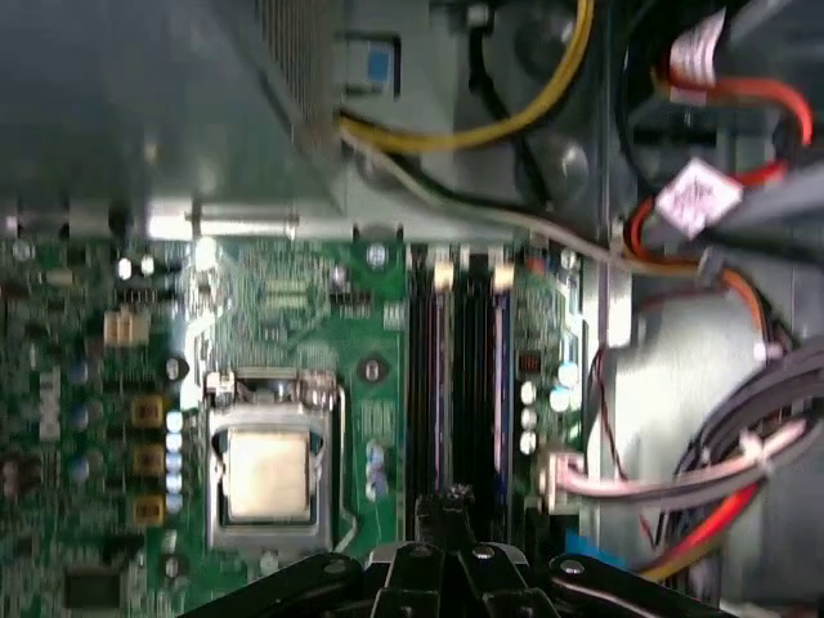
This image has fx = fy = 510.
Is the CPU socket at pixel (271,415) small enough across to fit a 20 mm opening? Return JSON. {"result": false}
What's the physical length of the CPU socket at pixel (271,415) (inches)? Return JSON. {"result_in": 2.6}
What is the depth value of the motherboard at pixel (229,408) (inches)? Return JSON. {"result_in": 7.4}
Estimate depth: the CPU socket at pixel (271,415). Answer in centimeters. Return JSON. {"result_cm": 18.7}
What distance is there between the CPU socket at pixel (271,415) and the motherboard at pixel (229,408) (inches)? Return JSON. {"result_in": 0.6}
